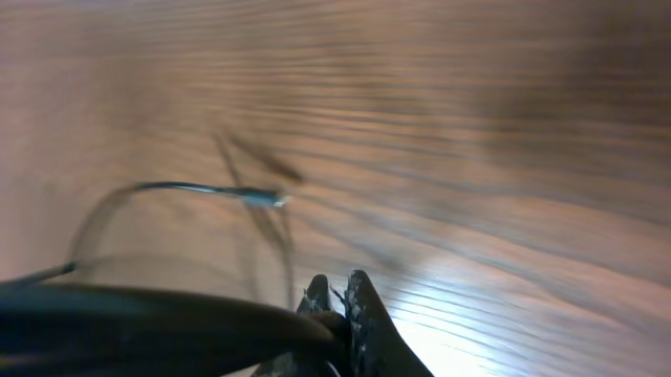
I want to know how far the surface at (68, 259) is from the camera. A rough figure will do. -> 36 cm
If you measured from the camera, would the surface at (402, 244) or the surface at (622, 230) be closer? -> the surface at (622, 230)
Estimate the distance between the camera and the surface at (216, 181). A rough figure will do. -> 26 cm
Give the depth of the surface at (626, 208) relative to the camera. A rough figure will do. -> 15 cm
